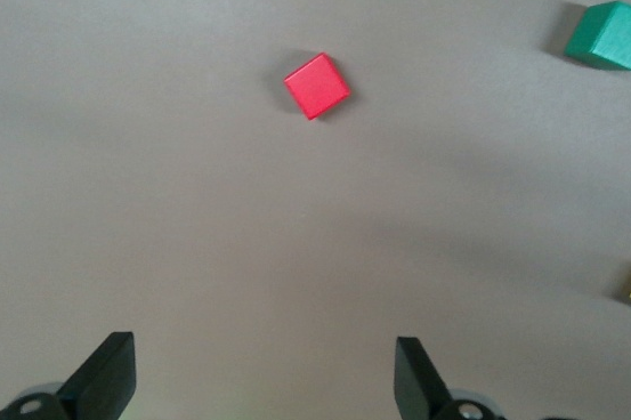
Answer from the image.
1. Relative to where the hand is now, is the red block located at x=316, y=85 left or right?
right
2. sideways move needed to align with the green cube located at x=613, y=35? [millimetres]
309 millimetres to the right
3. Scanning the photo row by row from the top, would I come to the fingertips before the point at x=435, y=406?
yes
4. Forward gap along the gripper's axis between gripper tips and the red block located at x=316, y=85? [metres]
0.289 metres
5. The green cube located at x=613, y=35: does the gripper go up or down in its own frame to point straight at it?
up
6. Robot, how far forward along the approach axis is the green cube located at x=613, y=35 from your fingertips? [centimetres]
26.4 centimetres
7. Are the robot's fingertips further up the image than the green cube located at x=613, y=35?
no
